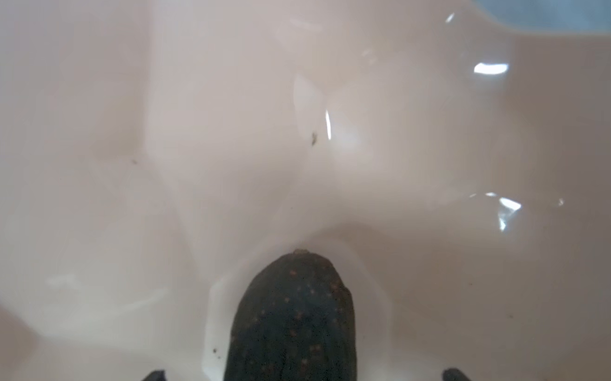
<question>Give a pixel on a blackish avocado, and its distance along the optical axis in centimeters. Not visible? Then just say "absent".</question>
<answer>(x=290, y=313), 9.2 centimeters</answer>
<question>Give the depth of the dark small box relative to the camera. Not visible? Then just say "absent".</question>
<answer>absent</answer>
<question>How far off is the spot at (x=13, y=60) from whoever took this picture?</question>
<answer>Relative to the camera, the spot at (x=13, y=60) sits at a depth of 7.8 centimeters.</answer>
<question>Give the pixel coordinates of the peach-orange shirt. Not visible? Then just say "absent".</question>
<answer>absent</answer>
